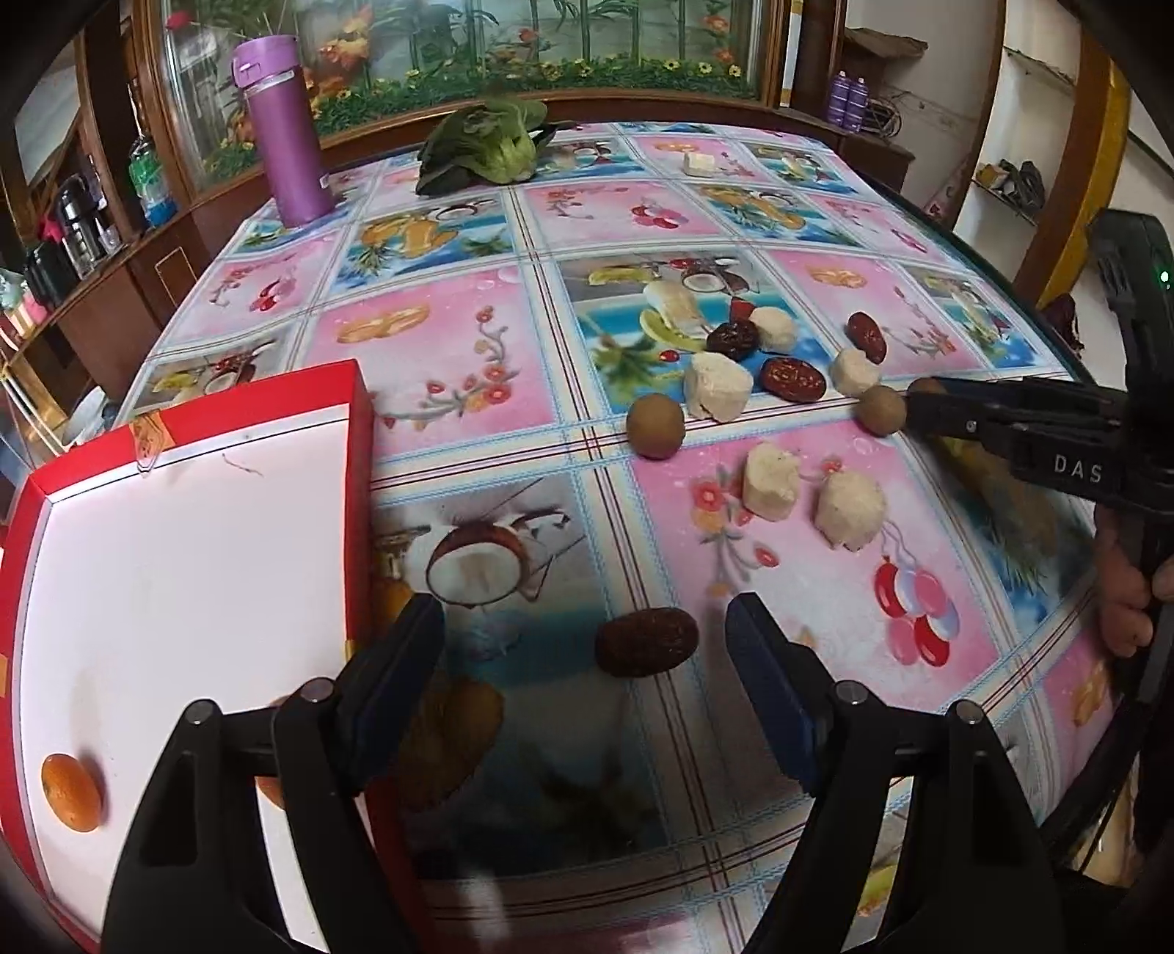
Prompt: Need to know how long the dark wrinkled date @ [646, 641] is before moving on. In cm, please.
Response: 2.9 centimetres

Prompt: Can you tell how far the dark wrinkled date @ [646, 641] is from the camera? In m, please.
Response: 0.111 metres

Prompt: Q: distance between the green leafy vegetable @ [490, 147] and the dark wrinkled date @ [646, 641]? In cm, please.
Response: 38.4 centimetres

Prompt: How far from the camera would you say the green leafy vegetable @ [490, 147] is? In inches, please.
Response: 11.7 inches

